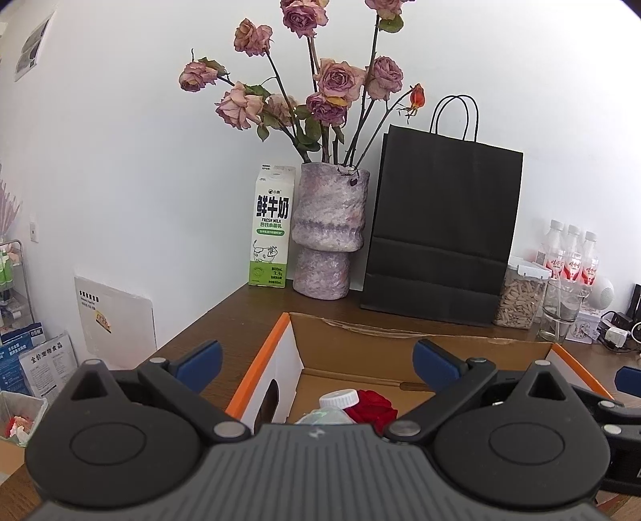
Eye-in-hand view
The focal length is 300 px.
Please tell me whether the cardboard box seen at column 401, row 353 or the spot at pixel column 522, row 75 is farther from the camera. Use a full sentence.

Of the cardboard box seen at column 401, row 353 and the spot at pixel column 522, row 75, the camera is farther from the spot at pixel column 522, row 75.

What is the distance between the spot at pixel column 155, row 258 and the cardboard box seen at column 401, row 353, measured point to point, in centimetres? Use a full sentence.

The direct distance between the spot at pixel column 155, row 258 and the cardboard box seen at column 401, row 353 works out to 69.9 centimetres.

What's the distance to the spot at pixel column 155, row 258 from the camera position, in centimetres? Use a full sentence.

The distance from the camera to the spot at pixel column 155, row 258 is 73.7 centimetres.

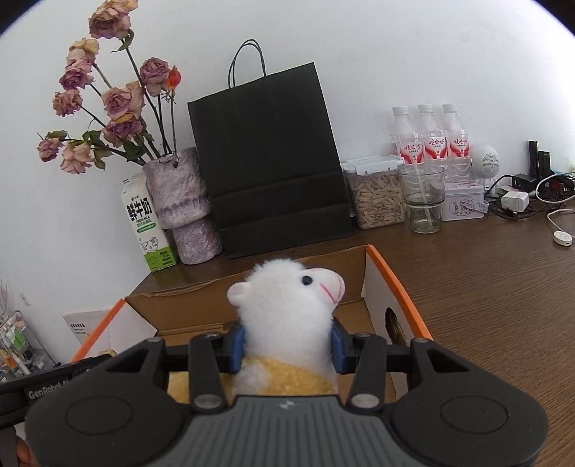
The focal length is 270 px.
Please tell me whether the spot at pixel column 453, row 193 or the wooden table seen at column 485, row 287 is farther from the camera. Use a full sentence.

Of the spot at pixel column 453, row 193 and the wooden table seen at column 485, row 287, the camera is farther from the spot at pixel column 453, row 193.

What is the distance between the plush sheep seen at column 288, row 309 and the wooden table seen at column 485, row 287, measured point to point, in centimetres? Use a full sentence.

The direct distance between the plush sheep seen at column 288, row 309 and the wooden table seen at column 485, row 287 works out to 27.7 centimetres.

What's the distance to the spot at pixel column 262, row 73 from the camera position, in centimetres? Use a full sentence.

The distance from the camera to the spot at pixel column 262, row 73 is 45.8 centimetres.

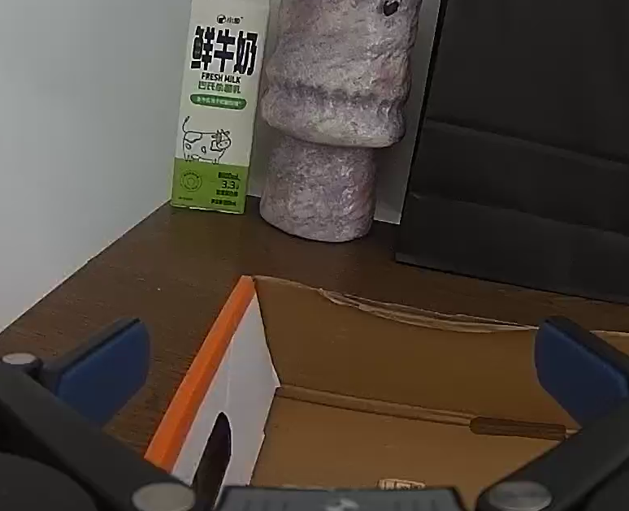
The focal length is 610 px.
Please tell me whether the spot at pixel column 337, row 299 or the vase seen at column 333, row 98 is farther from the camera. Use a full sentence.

Of the spot at pixel column 337, row 299 and the vase seen at column 333, row 98, the camera is farther from the vase seen at column 333, row 98.

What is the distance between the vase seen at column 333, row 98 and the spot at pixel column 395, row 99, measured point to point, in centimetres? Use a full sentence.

The direct distance between the vase seen at column 333, row 98 and the spot at pixel column 395, row 99 works out to 5.6 centimetres.

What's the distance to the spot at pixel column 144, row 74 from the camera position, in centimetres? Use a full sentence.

The distance from the camera to the spot at pixel column 144, row 74 is 64.3 centimetres.

